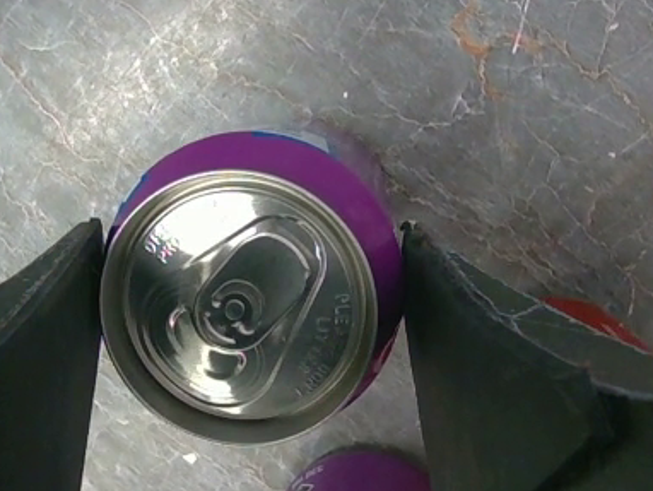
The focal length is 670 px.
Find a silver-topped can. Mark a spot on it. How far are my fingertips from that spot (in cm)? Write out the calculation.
Where the fingertips would meet: at (256, 245), depth: about 14.9 cm
Silver-topped can: at (252, 279), depth: about 12.7 cm
Ahead = object depth - fingertip depth = 12.7 - 14.9 = -2.2 cm
Right of the fingertips: about -0.1 cm
Down from the fingertips: about 0.4 cm
Distance = sqrt(ahead^2 + right^2 + down^2) = sqrt((-2.2)^2 + (-0.1)^2 + 0.4^2) = 2.2 cm
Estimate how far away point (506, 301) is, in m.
0.099
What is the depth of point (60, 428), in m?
0.105
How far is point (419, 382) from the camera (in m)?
0.130
